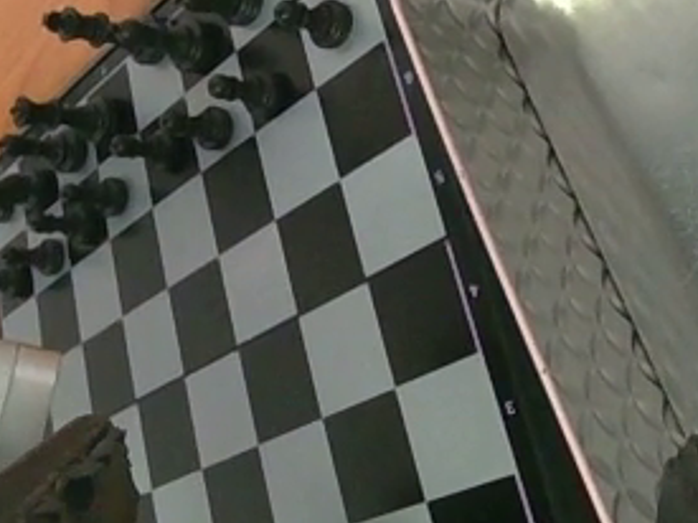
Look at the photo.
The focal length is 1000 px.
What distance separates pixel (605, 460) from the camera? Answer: It's roughly 20.9 cm from the lens.
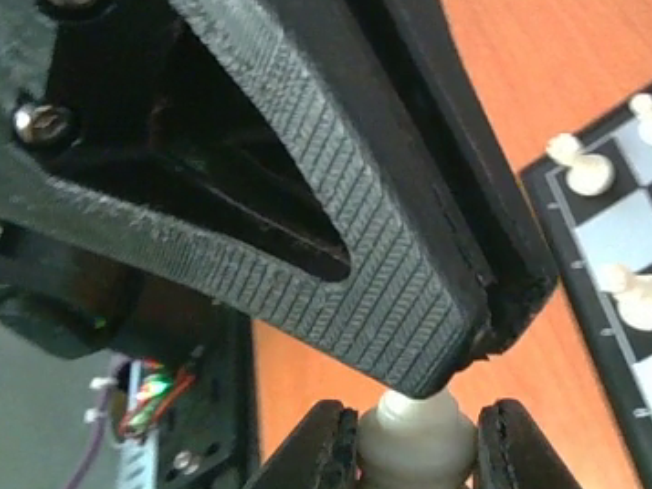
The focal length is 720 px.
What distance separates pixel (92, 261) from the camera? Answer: It's roughly 38.5 cm from the lens.
